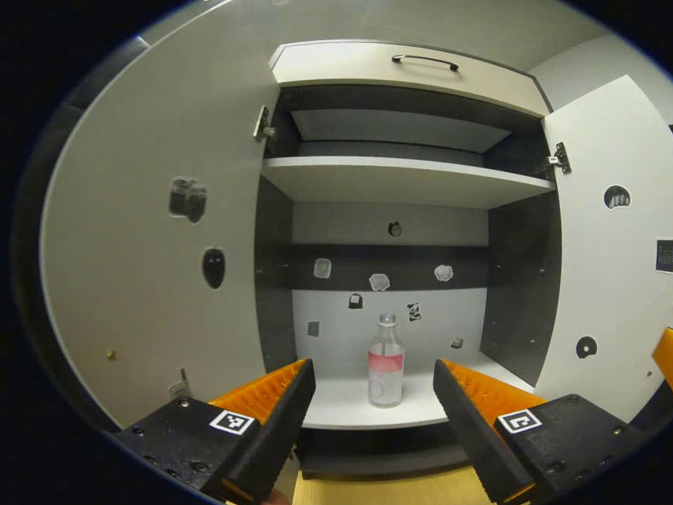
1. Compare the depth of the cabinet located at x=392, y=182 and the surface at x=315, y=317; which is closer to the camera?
The cabinet located at x=392, y=182.
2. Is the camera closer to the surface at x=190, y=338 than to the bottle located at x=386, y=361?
Yes.
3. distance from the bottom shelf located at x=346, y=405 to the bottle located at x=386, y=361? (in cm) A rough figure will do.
14 cm.
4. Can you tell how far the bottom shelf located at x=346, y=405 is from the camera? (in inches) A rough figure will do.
15 in.
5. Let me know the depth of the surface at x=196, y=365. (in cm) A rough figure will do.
15 cm.
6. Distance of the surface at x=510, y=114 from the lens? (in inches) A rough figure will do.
12 in.
